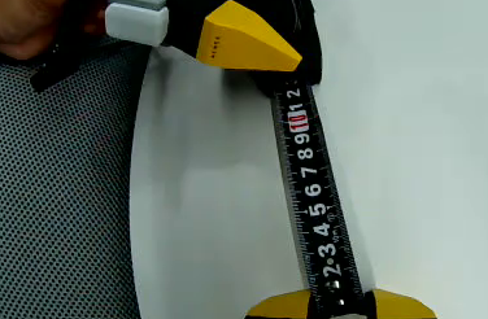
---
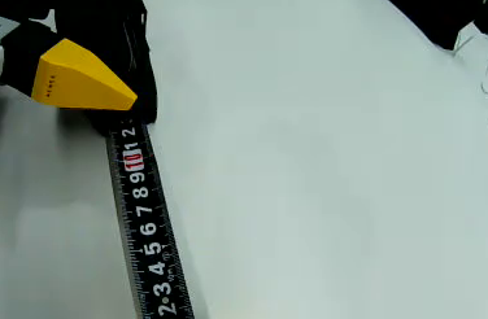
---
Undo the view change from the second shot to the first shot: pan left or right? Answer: Right.
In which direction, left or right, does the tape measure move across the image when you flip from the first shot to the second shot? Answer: Left.
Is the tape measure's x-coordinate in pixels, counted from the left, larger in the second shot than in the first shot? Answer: No.
